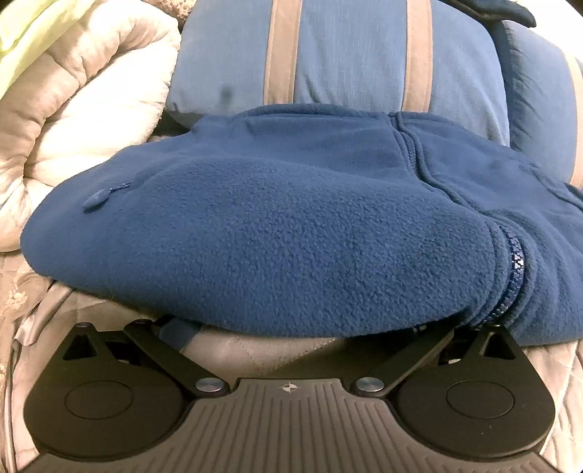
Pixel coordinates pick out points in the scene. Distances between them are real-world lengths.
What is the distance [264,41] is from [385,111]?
21.4cm

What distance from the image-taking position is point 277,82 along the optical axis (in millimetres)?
352

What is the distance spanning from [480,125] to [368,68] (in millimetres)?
207

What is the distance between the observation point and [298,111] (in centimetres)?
29.5

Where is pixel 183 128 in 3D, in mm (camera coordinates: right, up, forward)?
(-177, 189, 401)

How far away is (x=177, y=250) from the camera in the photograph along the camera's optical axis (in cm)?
9.3

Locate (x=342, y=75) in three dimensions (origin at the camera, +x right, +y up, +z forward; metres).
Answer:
(0.079, 0.245, 0.340)

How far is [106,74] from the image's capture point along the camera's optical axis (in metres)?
0.22

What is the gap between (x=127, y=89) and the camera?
243mm

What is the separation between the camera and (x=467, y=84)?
31.1 centimetres

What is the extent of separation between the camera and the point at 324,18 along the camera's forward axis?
1.011ft

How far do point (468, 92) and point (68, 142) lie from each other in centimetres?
55.3

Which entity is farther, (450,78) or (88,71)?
(450,78)

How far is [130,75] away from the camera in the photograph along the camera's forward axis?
0.804ft

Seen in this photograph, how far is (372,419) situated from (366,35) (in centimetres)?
45.2

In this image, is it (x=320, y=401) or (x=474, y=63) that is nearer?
(x=320, y=401)

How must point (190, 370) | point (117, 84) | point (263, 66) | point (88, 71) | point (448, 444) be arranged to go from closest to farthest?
point (448, 444), point (190, 370), point (88, 71), point (117, 84), point (263, 66)
